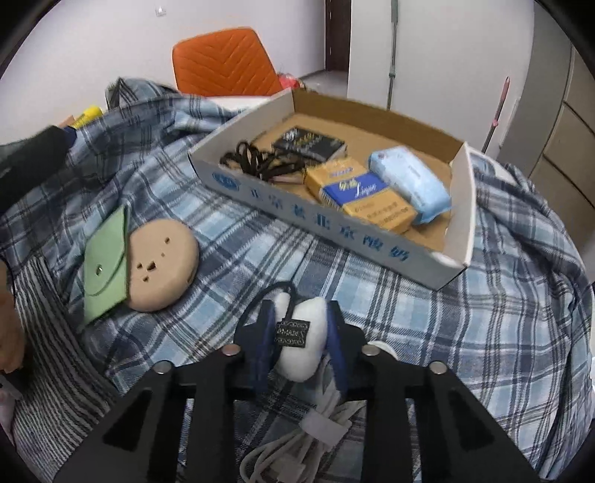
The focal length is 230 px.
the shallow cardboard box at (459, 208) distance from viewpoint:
6.3 inches
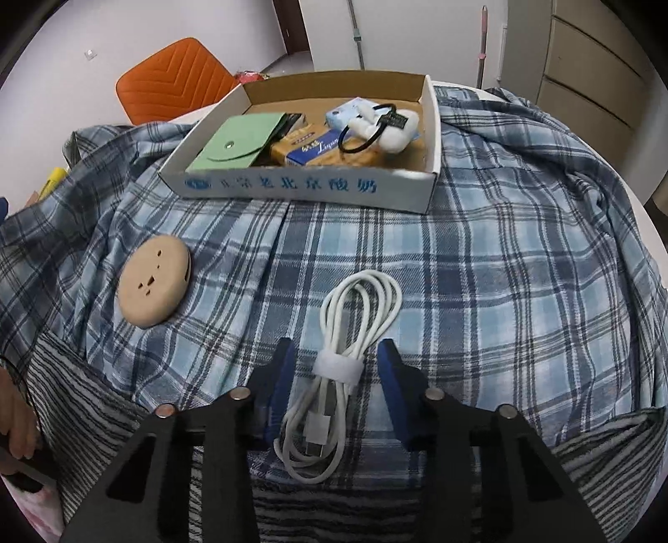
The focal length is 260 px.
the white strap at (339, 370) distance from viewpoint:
4.6 inches
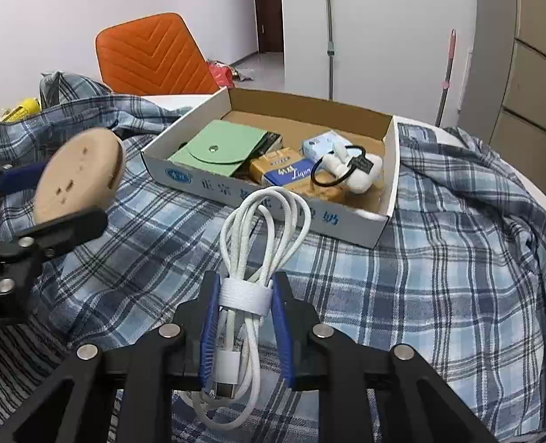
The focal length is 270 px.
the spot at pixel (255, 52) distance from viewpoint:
139.3 inches
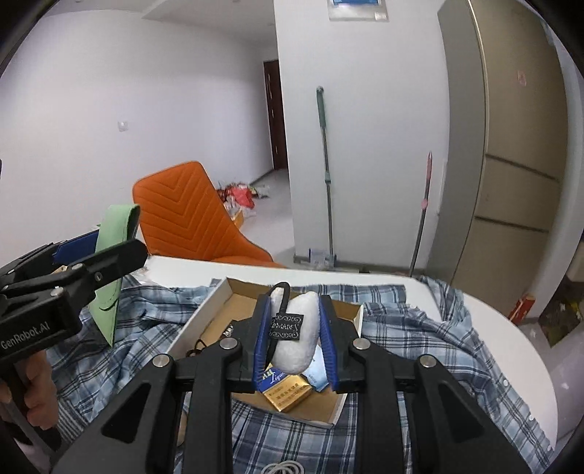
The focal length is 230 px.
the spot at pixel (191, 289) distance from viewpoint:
16.3 inches
